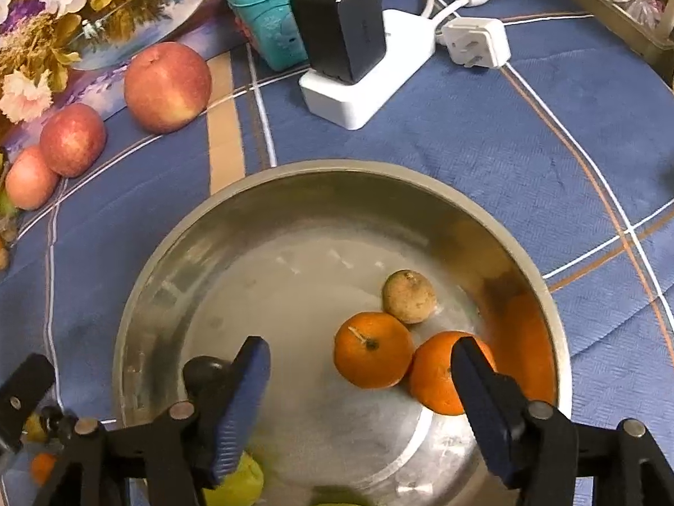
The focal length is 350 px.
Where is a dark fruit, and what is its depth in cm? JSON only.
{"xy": [204, 371], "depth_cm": 15.9}
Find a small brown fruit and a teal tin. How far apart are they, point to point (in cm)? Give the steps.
Small brown fruit: pixel (409, 297), depth: about 15.6 cm
Teal tin: pixel (260, 12), depth: about 19.8 cm
Offset across the image: about 21.6 cm
Depth offset = 19.8 - 15.6 = 4.2 cm
Straight-line distance = sqrt(offset across the image^2 + depth offset^2) = sqrt(21.6^2 + 4.2^2) = 22.0 cm
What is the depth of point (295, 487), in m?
0.149
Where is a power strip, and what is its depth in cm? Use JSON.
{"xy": [353, 102], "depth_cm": 20.4}
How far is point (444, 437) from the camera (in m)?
0.151
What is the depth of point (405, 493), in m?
0.142
